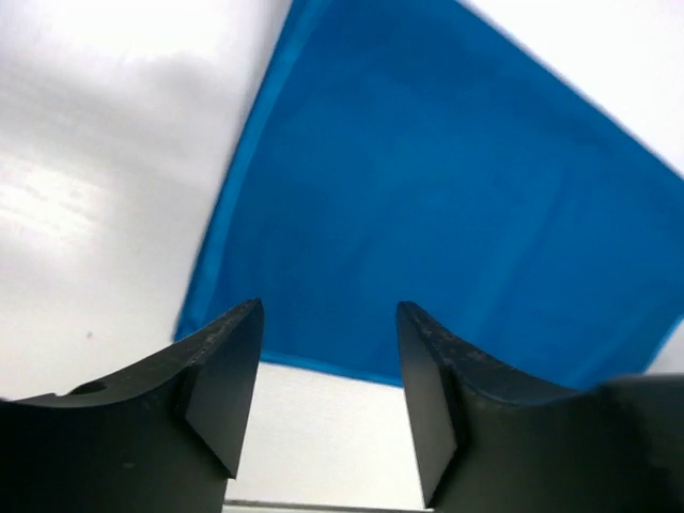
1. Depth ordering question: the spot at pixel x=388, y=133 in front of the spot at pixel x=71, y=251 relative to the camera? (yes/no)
no
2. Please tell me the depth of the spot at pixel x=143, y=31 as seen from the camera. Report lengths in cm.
18.3cm
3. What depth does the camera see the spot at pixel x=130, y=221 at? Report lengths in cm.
21.1cm
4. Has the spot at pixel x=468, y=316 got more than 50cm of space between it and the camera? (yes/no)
no
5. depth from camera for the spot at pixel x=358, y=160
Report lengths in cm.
24.2cm
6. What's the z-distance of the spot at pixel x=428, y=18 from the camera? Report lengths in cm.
22.3cm
